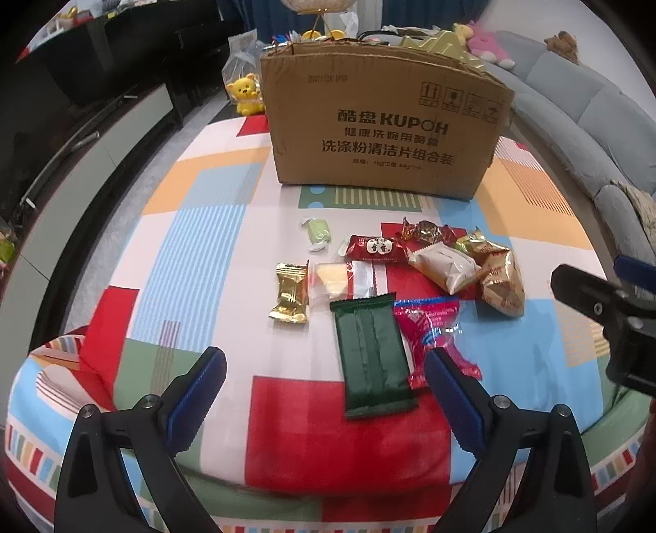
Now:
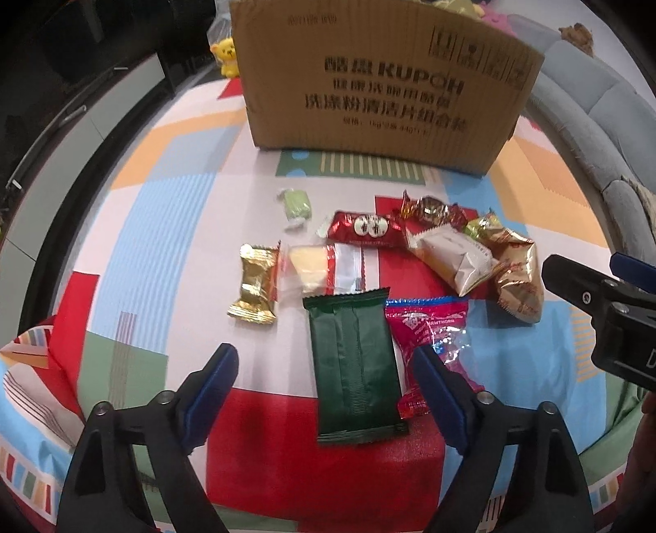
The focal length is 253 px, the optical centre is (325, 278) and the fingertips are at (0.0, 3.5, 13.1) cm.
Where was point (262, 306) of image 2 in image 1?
[297, 310]
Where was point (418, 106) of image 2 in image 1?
[413, 147]
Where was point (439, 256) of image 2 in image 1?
[433, 267]
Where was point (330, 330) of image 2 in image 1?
[352, 326]
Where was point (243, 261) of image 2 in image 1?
[278, 276]
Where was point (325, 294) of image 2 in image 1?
[347, 298]
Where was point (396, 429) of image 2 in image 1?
[408, 403]
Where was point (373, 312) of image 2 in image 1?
[384, 311]
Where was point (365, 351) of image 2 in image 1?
[380, 341]
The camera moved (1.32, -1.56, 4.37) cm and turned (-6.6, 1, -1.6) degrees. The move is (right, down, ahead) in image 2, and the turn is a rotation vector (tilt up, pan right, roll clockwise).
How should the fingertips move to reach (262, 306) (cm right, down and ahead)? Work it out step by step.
Match in image 1: (297, 310)
Lens distortion: small
Without the rotation = (297, 310) rotated by (6.6, -1, 1.6) degrees = (292, 280)
Parallax in x = 292 - 262 = 30 px
Pixels from centre = 292 - 325 = -33 px
Depth = (focal length * move right - pixels from centre * move ahead) / parallax = (253 * 1.32 - (-33) * 4.37) / 30 = (333.96 - (-144.21)) / 30 = 478.17 / 30 = 15.9 cm
Right of the camera = (x - centre x) * depth / focal length = (262 - 325) * 15.9 / 253 = -4.0 cm
Down from the camera = (y - centre y) * depth / focal length = (306 - 278) * 15.9 / 253 = 1.8 cm
From the fingertips = (right, down, depth) - fingertips = (-4.0, 1.8, 15.9) - (0.0, 3.5, 13.1) = (-4.0, -1.7, 2.8) cm
Is that point where the fingertips would close? no
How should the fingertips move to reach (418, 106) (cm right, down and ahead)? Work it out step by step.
Match in image 1: (413, 147)
Lens distortion: too large to triangulate
Depth ≈ 15.0 cm
Right of the camera ≈ 7.1 cm
Down from the camera ≈ -13.1 cm
From the fingertips = (right, down, depth) - fingertips = (7.1, -13.1, 15.0) - (0.0, 3.5, 13.1) = (7.1, -16.6, 1.9) cm
Is that point where the fingertips would close? no
